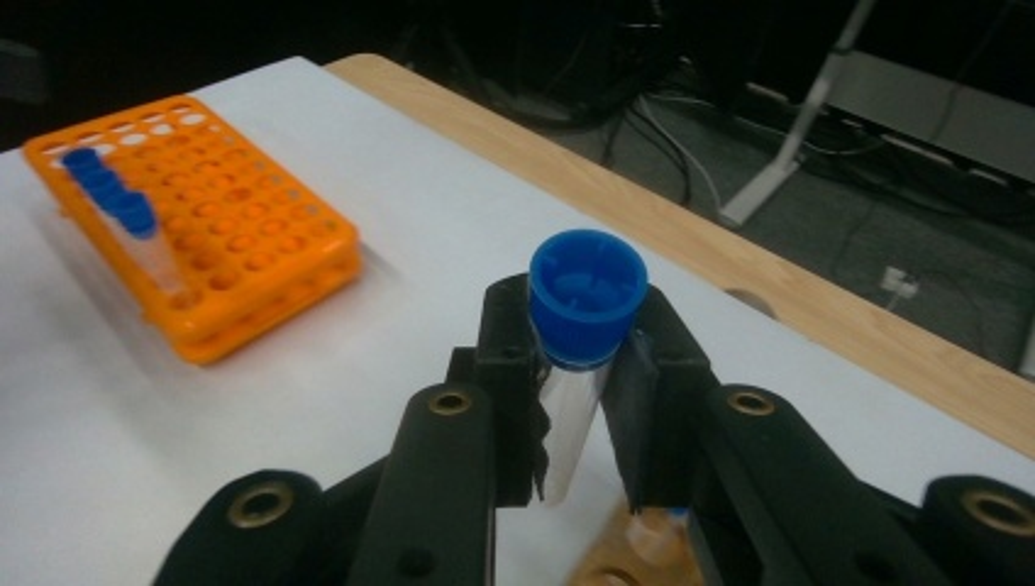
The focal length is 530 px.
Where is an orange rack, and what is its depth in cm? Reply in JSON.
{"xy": [264, 247], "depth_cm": 33.0}
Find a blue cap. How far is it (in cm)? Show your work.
Position in the image: (587, 274)
Opposite edges: (588, 230), (588, 367)
Span in the image = 367 − 230 = 137 px
Real span ≈ 2.2 cm
Depth = focal length × real span ÷ span in the image = 530 × 2.2 ÷ 137 = 8.5 cm
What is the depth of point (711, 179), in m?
1.618
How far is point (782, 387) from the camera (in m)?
0.345
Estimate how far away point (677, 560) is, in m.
0.188
